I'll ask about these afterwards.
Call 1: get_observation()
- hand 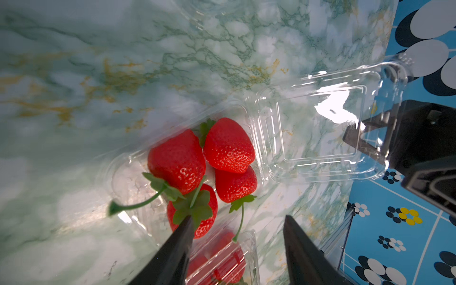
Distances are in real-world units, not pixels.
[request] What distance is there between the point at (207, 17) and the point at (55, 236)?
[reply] It's about 16.9 centimeters.
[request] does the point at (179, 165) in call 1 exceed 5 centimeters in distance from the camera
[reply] yes
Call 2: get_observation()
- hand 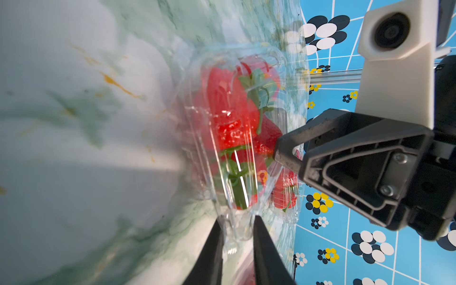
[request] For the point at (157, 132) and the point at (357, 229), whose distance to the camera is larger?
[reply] The point at (357, 229), by depth.
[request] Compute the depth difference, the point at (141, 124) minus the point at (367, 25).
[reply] Roughly -4.3 centimeters.
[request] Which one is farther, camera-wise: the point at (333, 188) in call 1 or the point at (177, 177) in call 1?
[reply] It's the point at (333, 188) in call 1.
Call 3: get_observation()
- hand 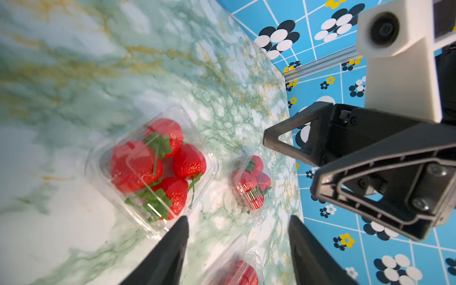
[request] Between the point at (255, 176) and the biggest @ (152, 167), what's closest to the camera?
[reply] Closer: the biggest @ (152, 167)
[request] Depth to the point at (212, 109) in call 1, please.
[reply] About 14.2 centimeters.
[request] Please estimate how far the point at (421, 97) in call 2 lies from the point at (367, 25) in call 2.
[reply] They're about 5.9 centimeters apart.
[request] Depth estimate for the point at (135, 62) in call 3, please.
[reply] Roughly 18.2 centimeters from the viewpoint.
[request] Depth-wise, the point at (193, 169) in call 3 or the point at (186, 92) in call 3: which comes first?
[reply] It's the point at (193, 169) in call 3.
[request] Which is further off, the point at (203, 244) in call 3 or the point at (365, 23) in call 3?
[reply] That would be the point at (203, 244) in call 3.
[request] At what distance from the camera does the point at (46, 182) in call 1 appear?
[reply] Looks like 9.0 centimeters.
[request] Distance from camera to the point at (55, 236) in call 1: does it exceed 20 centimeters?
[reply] no
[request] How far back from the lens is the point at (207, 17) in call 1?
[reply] Around 11.9 centimeters.
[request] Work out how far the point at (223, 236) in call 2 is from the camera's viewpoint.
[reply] 8.8 centimeters, roughly.
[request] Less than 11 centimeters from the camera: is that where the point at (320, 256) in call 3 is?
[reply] yes
